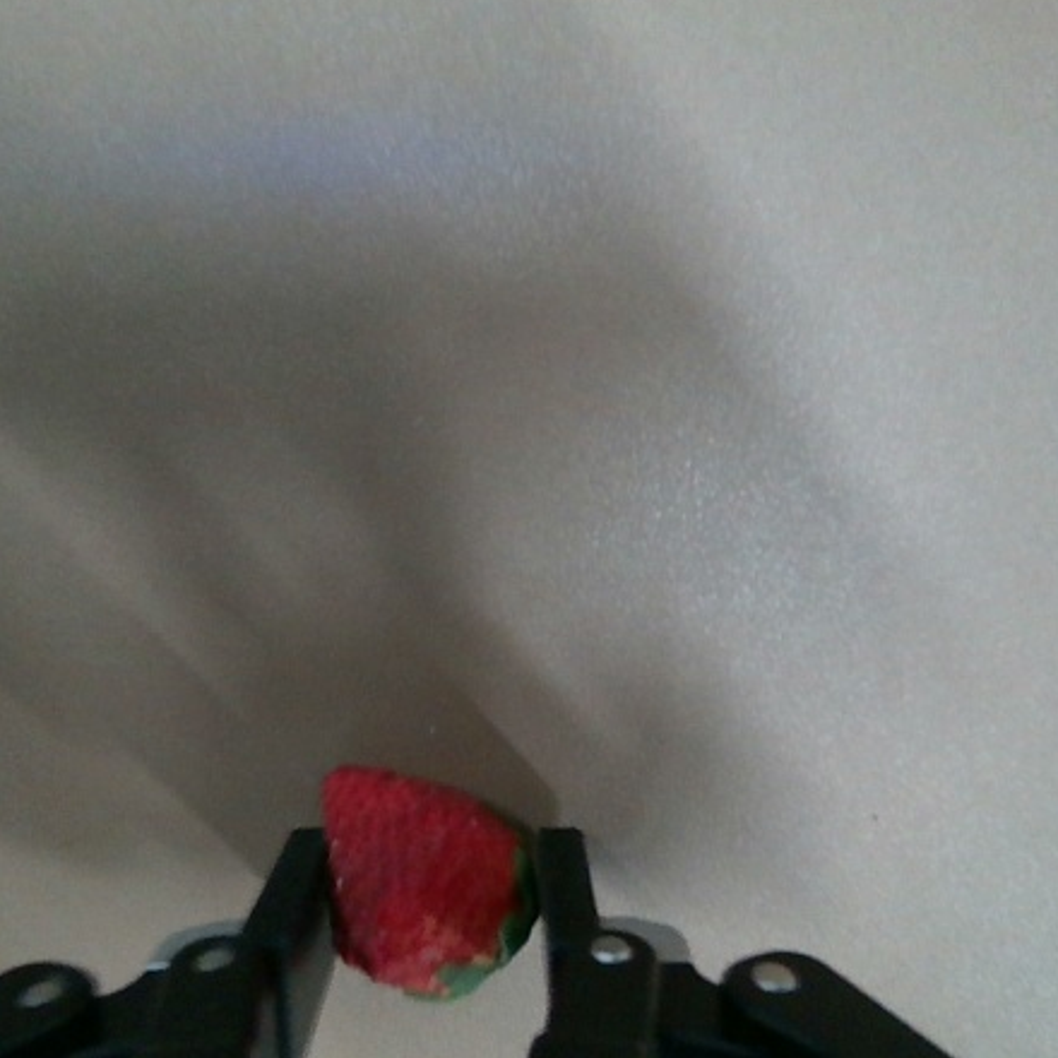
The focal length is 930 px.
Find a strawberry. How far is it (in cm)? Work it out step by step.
Pixel: (431, 871)
Edges: (429, 782), (429, 996)
Apparent size = 996 - 782 = 214 px
Real size: about 3.1 cm
Distance from the camera = focal length * real size / apparent size = 930 * 3.1 / 214 = 13.5 cm
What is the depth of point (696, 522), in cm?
14.0
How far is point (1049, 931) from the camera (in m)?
0.16
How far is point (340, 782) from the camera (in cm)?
14.7
